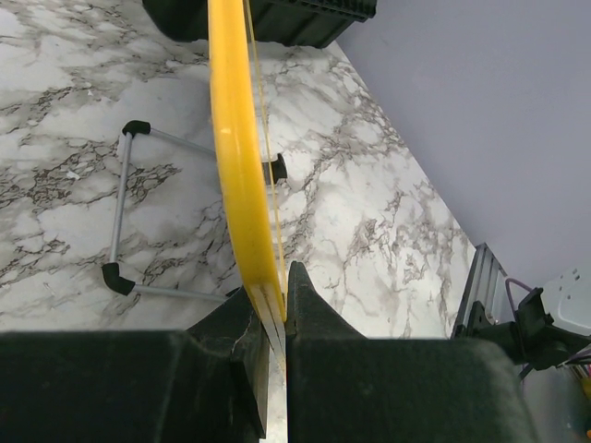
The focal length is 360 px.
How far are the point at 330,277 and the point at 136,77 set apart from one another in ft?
0.94

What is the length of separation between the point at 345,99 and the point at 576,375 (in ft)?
2.72

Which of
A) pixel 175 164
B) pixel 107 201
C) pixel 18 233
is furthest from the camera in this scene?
pixel 175 164

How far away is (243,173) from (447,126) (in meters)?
0.78

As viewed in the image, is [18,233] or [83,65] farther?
[83,65]

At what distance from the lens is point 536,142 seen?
2.222 feet

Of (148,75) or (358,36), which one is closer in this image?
(148,75)

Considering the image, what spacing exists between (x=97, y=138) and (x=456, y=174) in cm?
69.8

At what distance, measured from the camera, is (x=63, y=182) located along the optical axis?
25.8 cm

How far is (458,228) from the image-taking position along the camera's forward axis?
30.01 inches

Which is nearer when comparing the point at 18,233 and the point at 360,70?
the point at 18,233

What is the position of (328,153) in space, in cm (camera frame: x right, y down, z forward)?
(4.5, -10.6, 53.2)

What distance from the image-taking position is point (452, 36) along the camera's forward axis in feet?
2.21

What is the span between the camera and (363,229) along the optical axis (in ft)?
1.65

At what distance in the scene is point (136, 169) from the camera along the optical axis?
0.30 metres

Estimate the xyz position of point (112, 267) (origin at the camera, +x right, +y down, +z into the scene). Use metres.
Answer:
(-0.131, 0.029, 0.254)

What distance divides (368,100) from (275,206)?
456mm

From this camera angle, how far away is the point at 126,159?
301mm

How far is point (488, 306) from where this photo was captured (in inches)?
26.97

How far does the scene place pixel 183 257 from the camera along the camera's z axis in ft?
0.98

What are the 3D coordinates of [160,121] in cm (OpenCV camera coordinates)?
(-13.1, -10.0, 34.4)

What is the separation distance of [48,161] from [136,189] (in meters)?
0.06

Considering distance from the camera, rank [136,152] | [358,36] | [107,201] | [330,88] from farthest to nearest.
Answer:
[358,36], [330,88], [136,152], [107,201]
